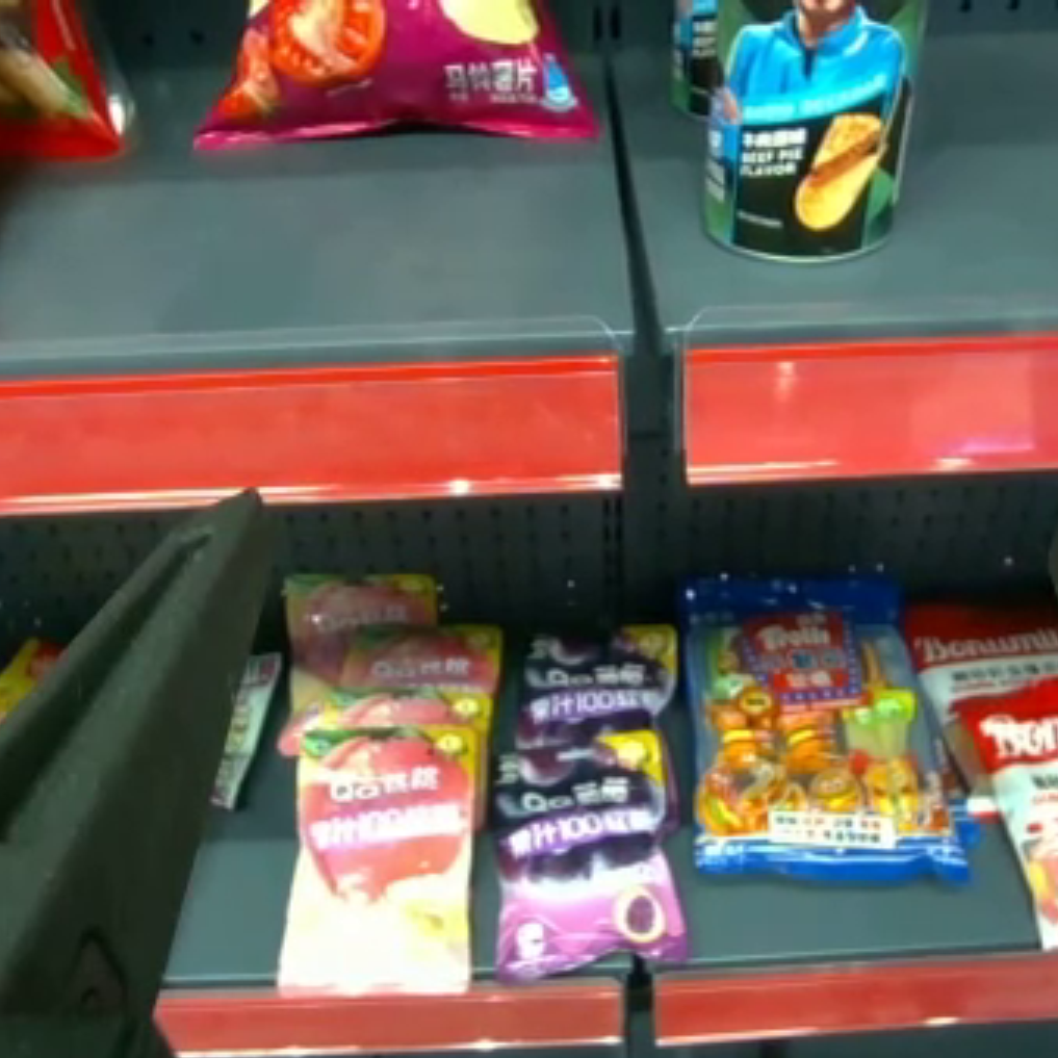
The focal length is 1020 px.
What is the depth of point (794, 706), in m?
0.671
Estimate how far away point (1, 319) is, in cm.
31.8
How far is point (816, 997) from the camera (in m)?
0.586
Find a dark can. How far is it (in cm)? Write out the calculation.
Location: (809, 126)
Endpoints: (710, 119), (902, 134)
Size in the image = sqrt((902 - 710)^2 + (134 - 119)^2) = 193 px
Actual size: about 6.1 cm
Depth = focal length * actual size / size in the image = 1020 * 6.1 / 193 = 32.2 cm
